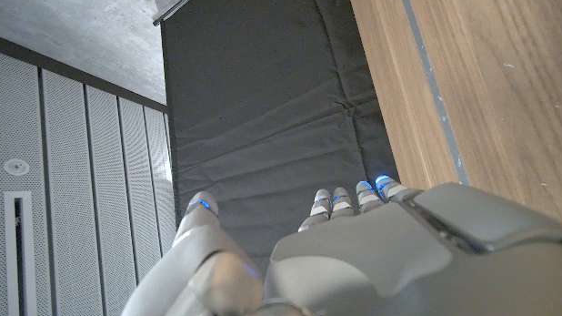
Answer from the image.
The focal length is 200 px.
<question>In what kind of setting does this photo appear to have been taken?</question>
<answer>It appears to have been taken in an indoor room.</answer>
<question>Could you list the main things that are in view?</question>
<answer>Robotic hand, dark fabric, brown panel, grey slatted panels</answer>
<question>Which is the more faraway one, point <133, 232> or point <376, 115>?</question>
<answer>Looks like point <133, 232>.</answer>
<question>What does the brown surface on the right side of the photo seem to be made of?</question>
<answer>Wood or wood-effect material</answer>
<question>How far is the black curtain at pixel <265, 110> from where the picture was taken?</question>
<answer>Estimated at 74.6 centimetres.</answer>
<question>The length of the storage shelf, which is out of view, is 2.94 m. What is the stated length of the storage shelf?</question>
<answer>The stated length of the storage shelf is 2.94 m.</answer>
